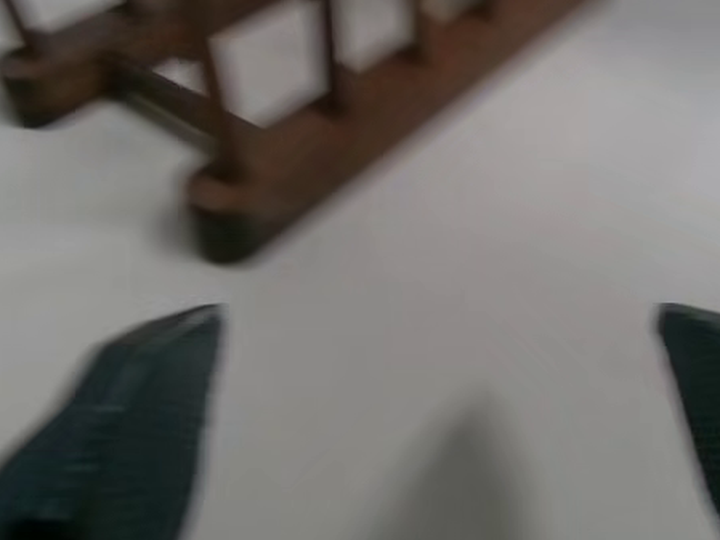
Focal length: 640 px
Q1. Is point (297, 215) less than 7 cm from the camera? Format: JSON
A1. {"result": false}

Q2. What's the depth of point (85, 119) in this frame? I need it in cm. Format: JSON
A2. {"result_cm": 21.3}

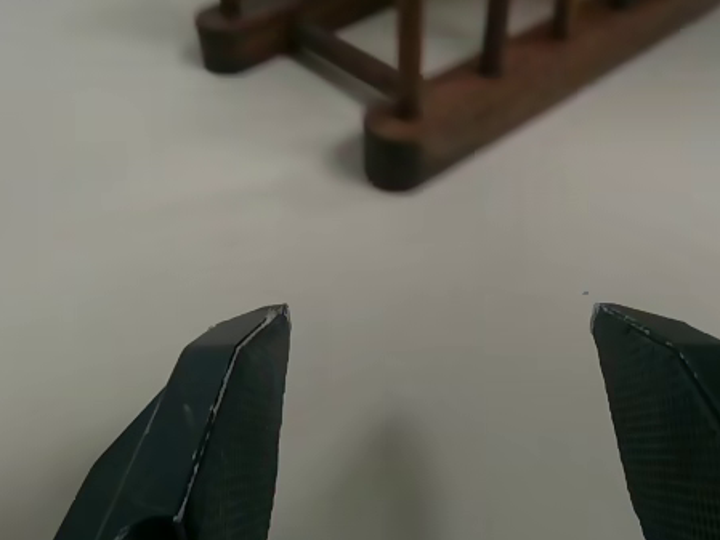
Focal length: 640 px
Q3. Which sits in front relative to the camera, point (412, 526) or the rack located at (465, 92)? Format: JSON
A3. {"result": "point (412, 526)"}

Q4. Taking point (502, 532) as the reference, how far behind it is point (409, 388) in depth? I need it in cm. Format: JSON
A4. {"result_cm": 2.4}

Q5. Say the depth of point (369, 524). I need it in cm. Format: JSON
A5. {"result_cm": 12.1}

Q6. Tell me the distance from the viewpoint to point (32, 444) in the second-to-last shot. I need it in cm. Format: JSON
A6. {"result_cm": 6.3}

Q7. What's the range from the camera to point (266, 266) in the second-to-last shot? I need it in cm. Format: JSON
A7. {"result_cm": 16.8}

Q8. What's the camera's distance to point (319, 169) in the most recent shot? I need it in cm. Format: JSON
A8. {"result_cm": 20.5}

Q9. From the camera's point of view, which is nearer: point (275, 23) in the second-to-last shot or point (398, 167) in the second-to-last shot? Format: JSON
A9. {"result": "point (398, 167) in the second-to-last shot"}

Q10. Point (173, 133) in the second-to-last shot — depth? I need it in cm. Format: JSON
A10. {"result_cm": 20.7}

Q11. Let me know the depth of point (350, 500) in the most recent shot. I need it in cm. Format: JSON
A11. {"result_cm": 12.5}

